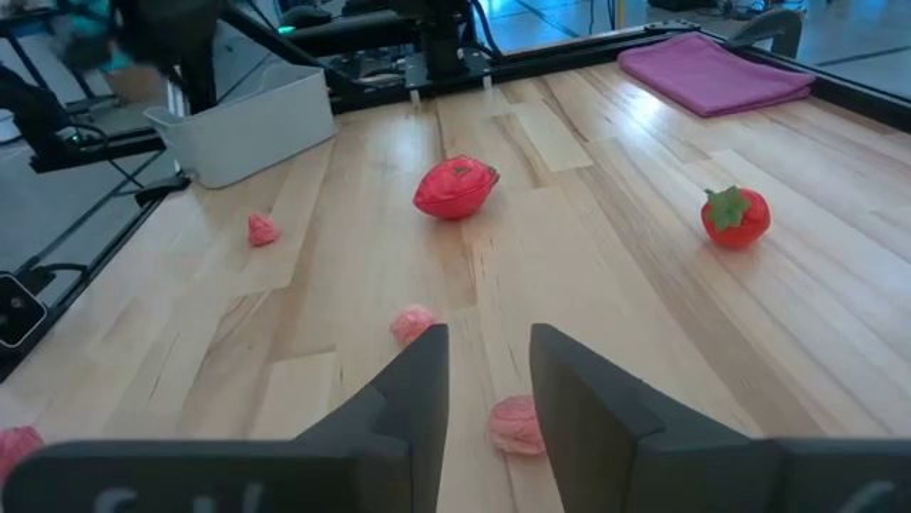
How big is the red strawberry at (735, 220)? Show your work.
Real size ≈ 4.1 cm
Edge pixels: (732, 187), (739, 248)
Size in the image = √((739 - 732)² + (248 - 187)²) = 61 px
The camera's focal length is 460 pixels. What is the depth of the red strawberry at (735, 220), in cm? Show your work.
Distance from the camera = focal length × real size / size in the image = 460 × 4.1 / 61 = 30.9 cm
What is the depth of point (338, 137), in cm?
61.2
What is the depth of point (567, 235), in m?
0.351
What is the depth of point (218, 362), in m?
0.301
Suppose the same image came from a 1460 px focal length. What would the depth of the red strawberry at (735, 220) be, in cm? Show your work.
Distance from the camera = focal length × real size / size in the image = 1460 × 4.1 / 61 = 98.1 cm
